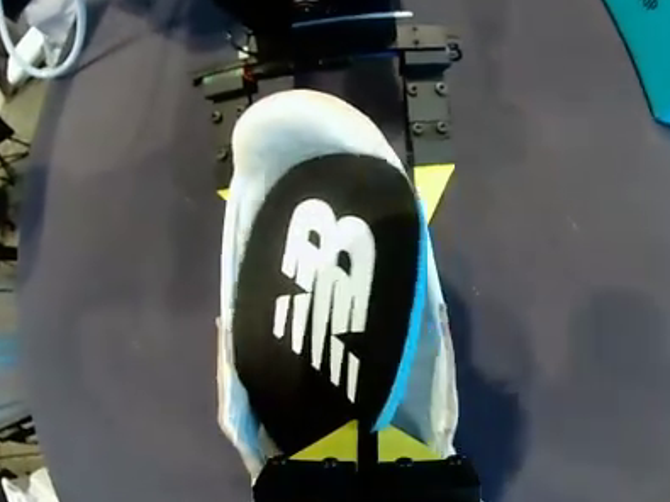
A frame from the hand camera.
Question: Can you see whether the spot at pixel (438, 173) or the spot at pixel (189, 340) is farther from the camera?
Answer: The spot at pixel (189, 340).

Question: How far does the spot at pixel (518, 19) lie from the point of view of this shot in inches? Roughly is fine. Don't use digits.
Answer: Eight inches.

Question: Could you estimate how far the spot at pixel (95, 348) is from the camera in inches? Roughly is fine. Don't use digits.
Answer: Ten inches.

